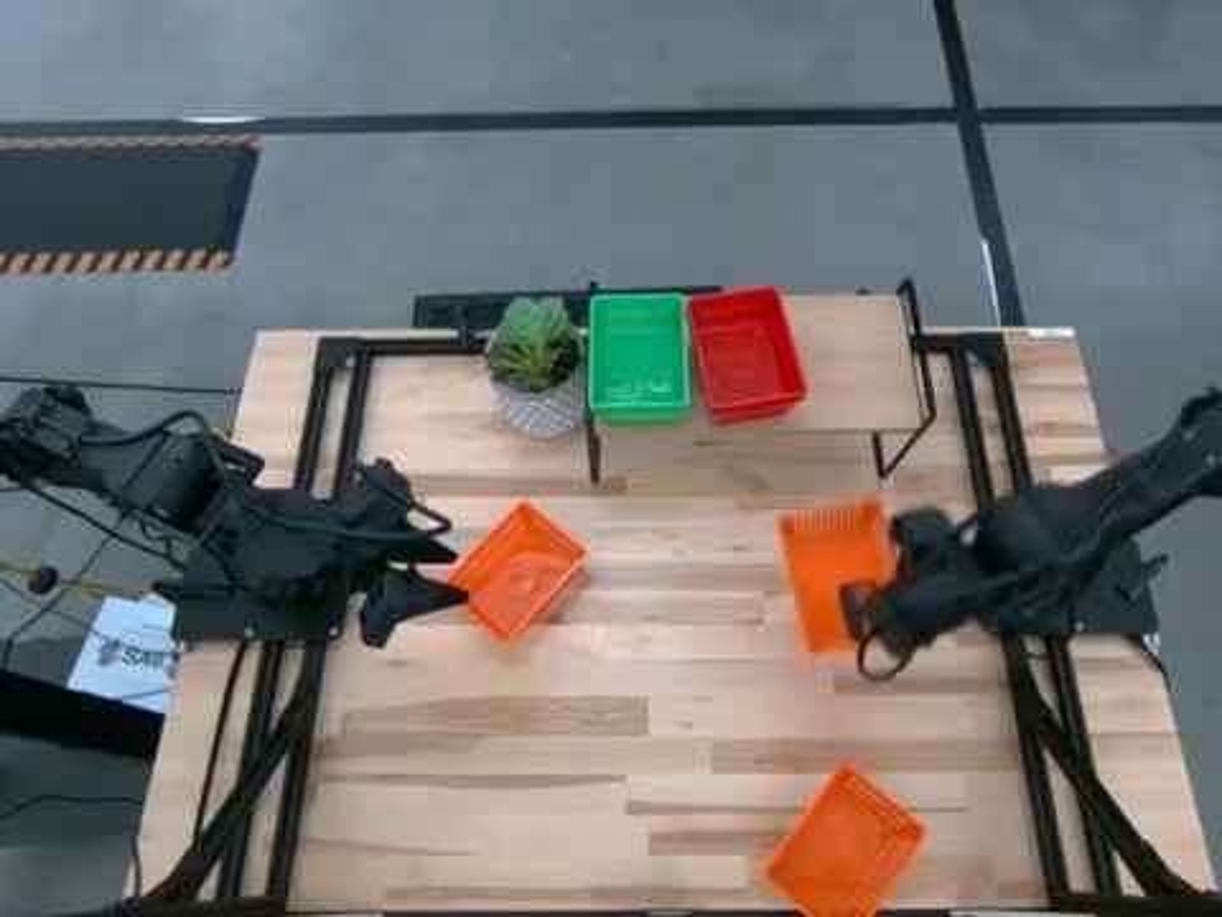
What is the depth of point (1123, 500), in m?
0.615
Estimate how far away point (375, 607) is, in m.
0.634
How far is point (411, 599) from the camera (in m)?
0.642
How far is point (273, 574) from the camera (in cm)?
89.4
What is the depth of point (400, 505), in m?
0.671
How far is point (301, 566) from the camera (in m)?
0.663
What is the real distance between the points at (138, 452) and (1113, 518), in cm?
74.4
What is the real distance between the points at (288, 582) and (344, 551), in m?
0.289
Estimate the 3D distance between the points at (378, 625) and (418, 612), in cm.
7.1
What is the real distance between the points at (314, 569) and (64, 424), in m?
0.235
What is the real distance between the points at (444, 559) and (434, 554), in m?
0.011
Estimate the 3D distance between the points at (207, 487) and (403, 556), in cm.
19.3
